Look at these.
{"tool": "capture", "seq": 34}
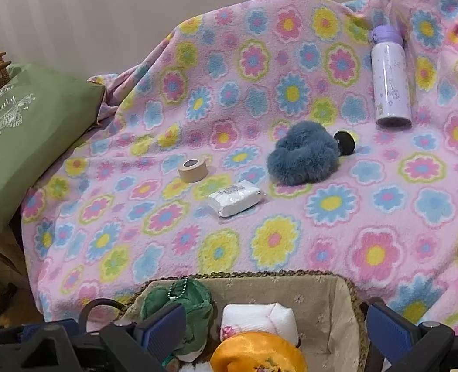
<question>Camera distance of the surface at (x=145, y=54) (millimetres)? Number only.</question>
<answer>716</answer>
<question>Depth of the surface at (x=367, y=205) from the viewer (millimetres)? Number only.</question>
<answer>353</answer>
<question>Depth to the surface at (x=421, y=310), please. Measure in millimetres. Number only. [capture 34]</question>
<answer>248</answer>
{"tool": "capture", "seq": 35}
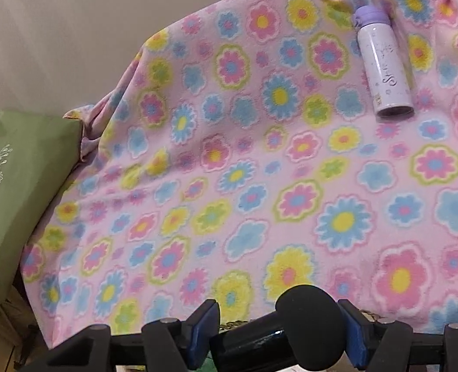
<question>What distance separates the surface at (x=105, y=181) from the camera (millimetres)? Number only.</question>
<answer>638</answer>
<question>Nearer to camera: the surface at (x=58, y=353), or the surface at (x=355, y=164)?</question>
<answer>surface at (x=58, y=353)</answer>
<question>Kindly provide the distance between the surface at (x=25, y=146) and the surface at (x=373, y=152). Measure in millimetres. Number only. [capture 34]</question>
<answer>631</answer>
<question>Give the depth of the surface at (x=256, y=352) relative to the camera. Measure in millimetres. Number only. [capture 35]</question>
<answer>102</answer>
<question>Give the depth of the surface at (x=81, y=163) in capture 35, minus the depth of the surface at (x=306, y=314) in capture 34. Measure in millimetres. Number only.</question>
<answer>410</answer>
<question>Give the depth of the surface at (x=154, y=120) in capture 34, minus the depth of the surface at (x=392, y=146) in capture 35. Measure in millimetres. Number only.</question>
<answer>309</answer>
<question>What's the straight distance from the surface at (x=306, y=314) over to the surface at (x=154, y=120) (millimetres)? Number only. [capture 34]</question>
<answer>534</answer>
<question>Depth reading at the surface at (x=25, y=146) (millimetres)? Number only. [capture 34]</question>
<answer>557</answer>
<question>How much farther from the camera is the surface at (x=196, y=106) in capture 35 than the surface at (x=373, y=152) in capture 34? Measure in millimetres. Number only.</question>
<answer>137</answer>
